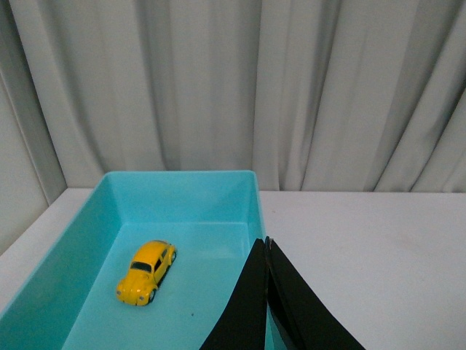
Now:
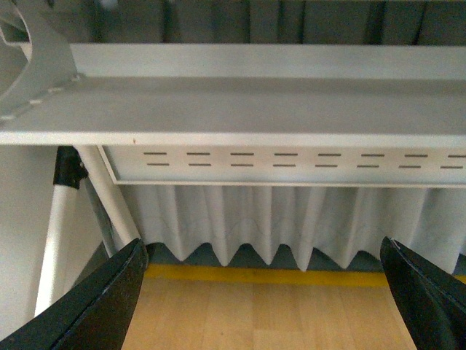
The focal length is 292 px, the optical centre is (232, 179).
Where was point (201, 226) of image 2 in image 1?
hidden
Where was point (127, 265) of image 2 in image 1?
on the gripper
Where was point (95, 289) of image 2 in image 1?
on the gripper
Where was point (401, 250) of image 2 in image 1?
on the gripper
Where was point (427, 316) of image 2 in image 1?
on the gripper
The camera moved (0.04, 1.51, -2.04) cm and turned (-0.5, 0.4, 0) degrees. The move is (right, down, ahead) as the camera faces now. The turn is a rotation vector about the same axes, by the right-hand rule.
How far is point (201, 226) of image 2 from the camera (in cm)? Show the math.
Match in image 1: hidden, so can't triangulate
Depth by eye ≈ 78.3 cm
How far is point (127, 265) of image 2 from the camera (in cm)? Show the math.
Match in image 1: it moves with the camera, so can't triangulate
Depth by eye ≈ 8.5 cm
